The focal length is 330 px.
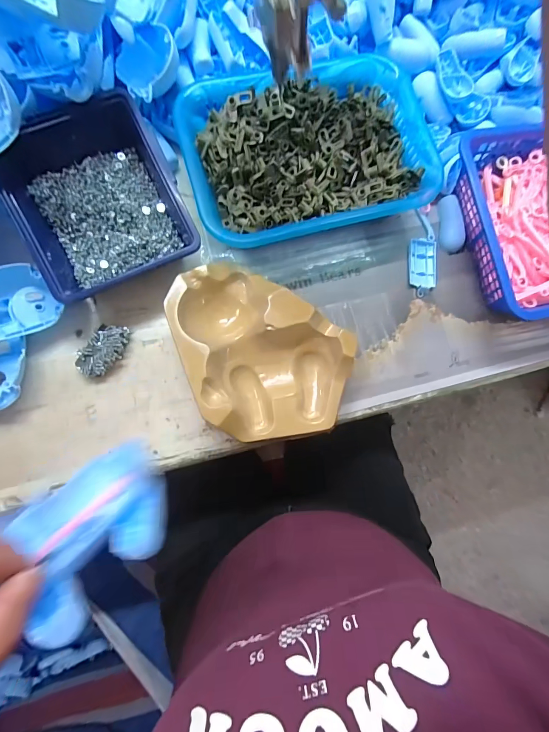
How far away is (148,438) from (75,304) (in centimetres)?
16.0

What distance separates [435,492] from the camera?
102.7 centimetres

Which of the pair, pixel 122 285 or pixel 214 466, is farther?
pixel 214 466

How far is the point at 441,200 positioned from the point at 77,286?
427 mm

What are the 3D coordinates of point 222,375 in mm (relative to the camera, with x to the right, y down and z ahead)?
(-50, 9, 317)

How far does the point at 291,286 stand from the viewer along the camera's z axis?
0.375 meters

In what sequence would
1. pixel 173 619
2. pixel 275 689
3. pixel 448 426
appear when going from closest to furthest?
pixel 275 689 < pixel 173 619 < pixel 448 426

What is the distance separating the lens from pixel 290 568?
0.339 metres

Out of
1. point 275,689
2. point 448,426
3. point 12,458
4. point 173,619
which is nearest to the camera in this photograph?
point 275,689

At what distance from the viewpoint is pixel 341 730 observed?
0.171 metres

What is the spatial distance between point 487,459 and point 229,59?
1222 mm

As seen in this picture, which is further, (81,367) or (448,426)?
(448,426)

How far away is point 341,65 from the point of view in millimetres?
365

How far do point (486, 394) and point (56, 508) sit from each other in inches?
47.31

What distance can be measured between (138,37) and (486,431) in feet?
4.171

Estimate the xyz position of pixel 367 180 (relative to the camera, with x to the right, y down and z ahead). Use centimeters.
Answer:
(10.2, -20.4, 36.1)

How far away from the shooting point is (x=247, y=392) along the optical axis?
13.03 inches

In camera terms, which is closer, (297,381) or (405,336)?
(297,381)

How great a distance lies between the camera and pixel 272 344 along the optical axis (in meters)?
0.332

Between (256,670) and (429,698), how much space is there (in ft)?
0.308

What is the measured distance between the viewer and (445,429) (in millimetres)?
1048

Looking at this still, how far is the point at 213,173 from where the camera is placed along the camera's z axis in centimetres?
35.0

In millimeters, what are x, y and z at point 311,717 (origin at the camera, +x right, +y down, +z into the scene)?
(20, 188, 176)
